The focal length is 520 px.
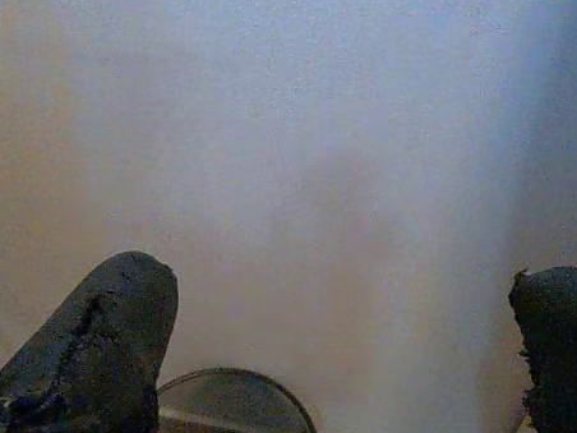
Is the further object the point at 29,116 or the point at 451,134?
the point at 29,116

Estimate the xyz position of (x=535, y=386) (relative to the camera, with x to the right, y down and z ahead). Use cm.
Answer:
(4.5, 3.1, 9.2)

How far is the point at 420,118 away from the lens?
402mm

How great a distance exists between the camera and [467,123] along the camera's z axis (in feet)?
1.291

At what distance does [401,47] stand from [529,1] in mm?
86

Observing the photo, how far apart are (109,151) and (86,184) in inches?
2.26

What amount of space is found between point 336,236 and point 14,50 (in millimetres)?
326

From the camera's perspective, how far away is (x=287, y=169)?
0.464 meters

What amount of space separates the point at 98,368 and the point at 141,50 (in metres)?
0.397

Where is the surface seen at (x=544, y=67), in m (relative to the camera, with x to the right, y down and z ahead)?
(0.177, -0.103, 0.354)

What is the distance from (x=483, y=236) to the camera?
45.2 cm

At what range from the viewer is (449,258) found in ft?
1.566

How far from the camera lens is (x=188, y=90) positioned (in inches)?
17.27

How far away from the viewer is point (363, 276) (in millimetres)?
520

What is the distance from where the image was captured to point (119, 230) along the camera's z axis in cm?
56.3

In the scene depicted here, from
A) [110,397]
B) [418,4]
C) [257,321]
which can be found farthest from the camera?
[257,321]

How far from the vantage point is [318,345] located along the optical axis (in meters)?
0.606

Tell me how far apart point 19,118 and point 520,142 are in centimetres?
44.6

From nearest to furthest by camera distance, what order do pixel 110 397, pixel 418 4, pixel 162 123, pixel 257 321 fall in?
pixel 110 397
pixel 418 4
pixel 162 123
pixel 257 321

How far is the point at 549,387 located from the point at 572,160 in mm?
354

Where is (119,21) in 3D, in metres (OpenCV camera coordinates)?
(-0.131, -0.152, 0.414)

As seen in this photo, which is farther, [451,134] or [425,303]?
[425,303]

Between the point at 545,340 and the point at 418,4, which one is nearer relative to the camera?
the point at 545,340
